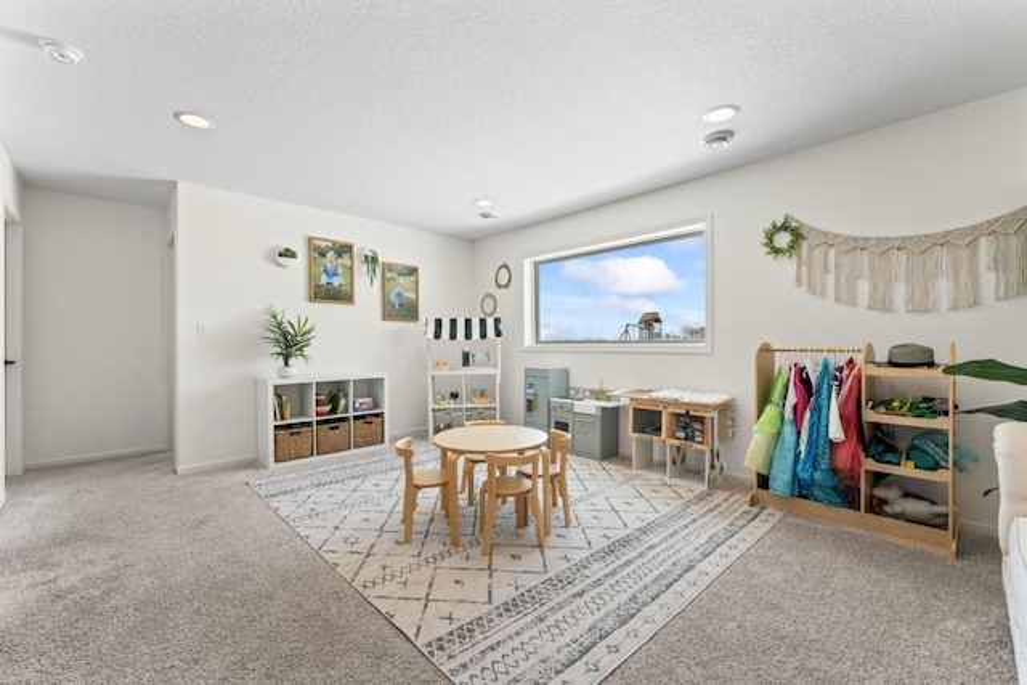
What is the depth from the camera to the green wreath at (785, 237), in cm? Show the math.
Opposite edges: (787, 215), (787, 259)
True size across the view ≈ 32.0 cm
Size in pixels = 259 - 215 = 44 px
Focal length ≈ 450 px
Depth = focal length × true size / size in pixels = 450 × 32.0 / 44 = 327.3 cm
